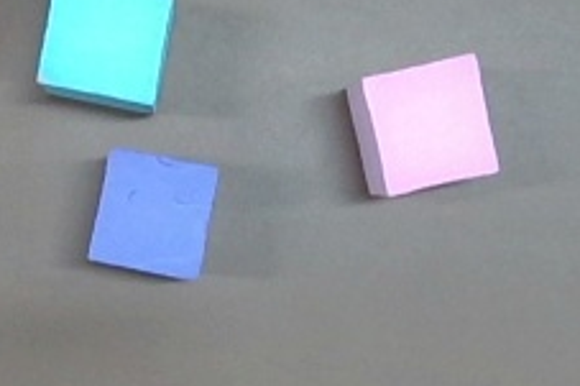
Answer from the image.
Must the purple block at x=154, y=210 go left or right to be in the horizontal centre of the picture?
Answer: right
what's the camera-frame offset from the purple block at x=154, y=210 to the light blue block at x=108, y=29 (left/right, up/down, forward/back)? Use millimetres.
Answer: left 23 millimeters, up 92 millimeters and back 8 millimeters
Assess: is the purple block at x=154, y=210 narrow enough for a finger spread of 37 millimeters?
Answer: no
